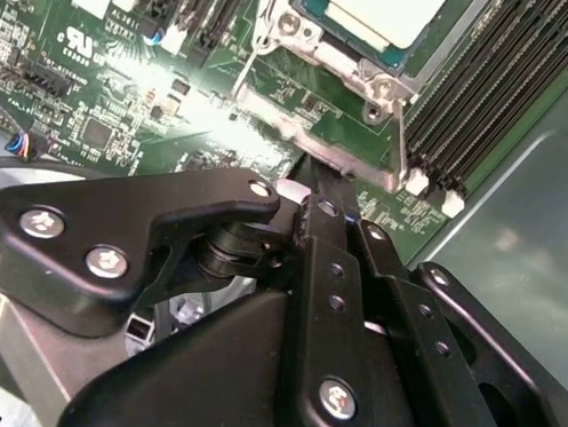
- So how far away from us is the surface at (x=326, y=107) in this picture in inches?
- about 8 inches
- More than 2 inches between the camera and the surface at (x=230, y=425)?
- yes
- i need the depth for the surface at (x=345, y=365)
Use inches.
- about 3 inches
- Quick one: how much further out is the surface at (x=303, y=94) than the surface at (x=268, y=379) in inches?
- about 5 inches
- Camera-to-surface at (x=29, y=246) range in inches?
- about 3 inches
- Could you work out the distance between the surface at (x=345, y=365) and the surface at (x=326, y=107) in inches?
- about 6 inches
